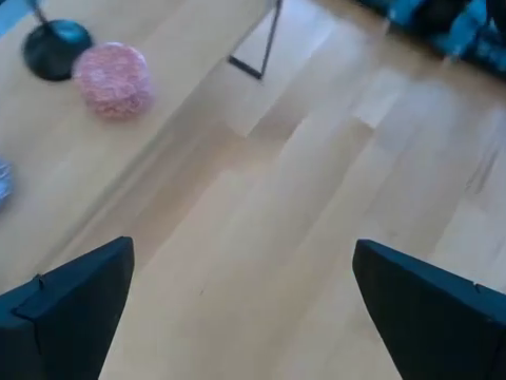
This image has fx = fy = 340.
- Which image half, right or left, should the arm drop a lid in so it is on the other side from the black candlestick?
- right
- Does the pink glitter disc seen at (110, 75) appear somewhere other than right of the photo's centre?
- yes
